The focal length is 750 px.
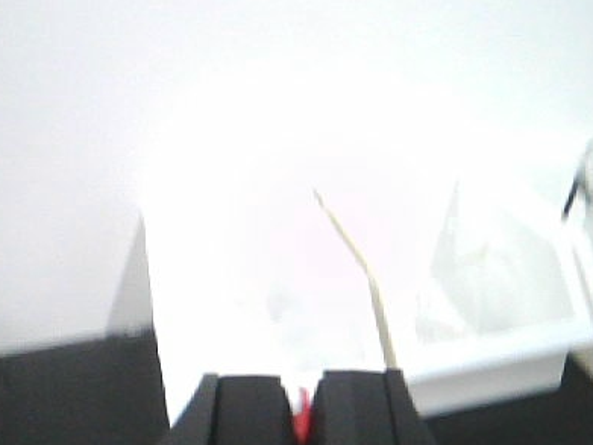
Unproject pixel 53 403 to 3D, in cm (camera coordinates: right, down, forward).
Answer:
(-19.8, 14.8, 61.3)

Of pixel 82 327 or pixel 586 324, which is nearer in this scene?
pixel 586 324

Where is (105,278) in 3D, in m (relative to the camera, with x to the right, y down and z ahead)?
(-0.175, 0.052, 0.688)

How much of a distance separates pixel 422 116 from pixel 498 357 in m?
0.26

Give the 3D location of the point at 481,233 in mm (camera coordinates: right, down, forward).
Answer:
(162, 9, 656)

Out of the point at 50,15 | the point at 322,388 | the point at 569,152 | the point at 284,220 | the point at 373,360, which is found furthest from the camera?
the point at 569,152

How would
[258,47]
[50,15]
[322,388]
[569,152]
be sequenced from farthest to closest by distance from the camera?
[569,152] → [258,47] → [50,15] → [322,388]

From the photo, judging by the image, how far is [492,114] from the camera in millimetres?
717

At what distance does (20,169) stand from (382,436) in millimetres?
592

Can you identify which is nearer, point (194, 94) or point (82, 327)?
point (194, 94)

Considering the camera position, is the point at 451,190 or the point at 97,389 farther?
the point at 451,190

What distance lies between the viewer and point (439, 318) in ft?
2.12

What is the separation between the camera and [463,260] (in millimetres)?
670

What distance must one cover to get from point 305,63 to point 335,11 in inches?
1.97

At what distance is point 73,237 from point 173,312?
0.578 feet

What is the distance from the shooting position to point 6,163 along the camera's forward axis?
2.060 ft

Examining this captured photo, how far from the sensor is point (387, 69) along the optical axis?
674mm

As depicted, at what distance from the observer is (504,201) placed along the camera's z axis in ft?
2.10

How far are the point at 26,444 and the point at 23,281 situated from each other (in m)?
0.16

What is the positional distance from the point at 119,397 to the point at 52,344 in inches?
4.65

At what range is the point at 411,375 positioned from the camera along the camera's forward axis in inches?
20.50

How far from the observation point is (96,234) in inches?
26.39

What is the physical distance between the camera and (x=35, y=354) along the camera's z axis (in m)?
0.68
